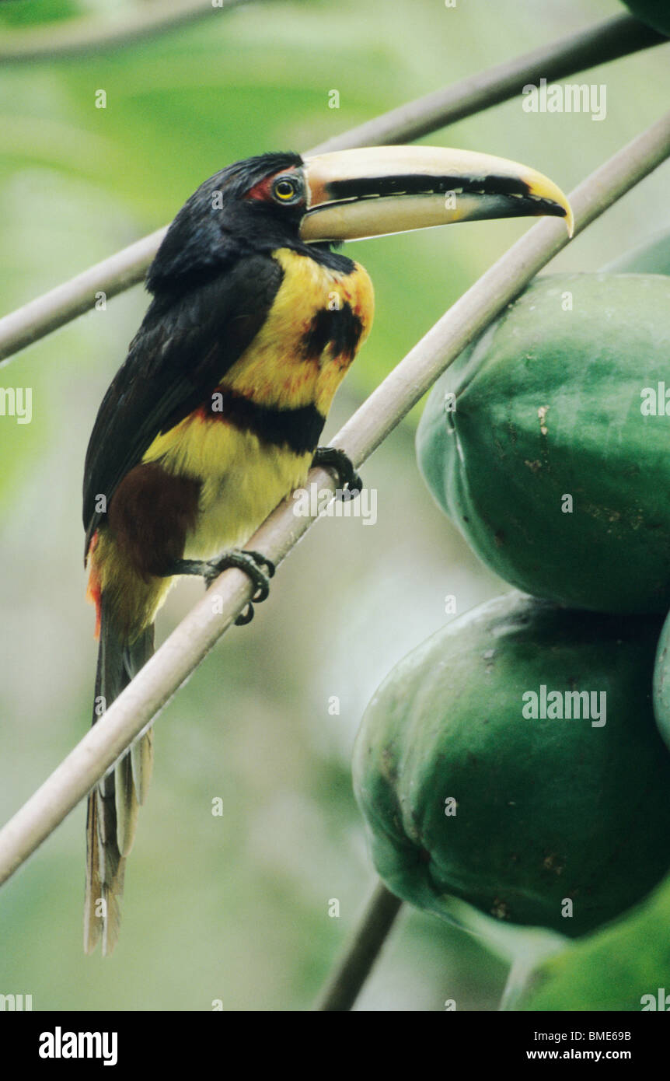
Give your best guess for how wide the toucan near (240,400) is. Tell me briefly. 111 millimeters, roughly.
